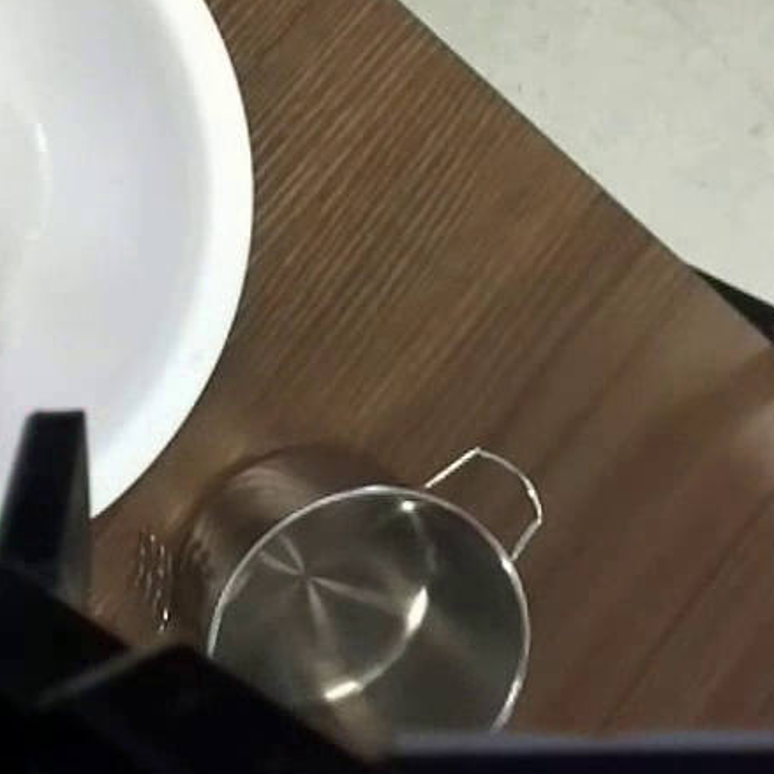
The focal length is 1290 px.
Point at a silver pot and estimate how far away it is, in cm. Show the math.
Position in the image: (351, 600)
Endpoints: (171, 593), (522, 593)
Apparent span = 522 - 171 = 351 px
Actual span ≈ 11.2 cm
Distance = focal length × actual span / apparent span = 1290 × 11.2 / 351 = 41.2 cm
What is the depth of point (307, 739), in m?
0.090
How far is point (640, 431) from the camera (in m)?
0.454
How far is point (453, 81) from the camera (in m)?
0.433
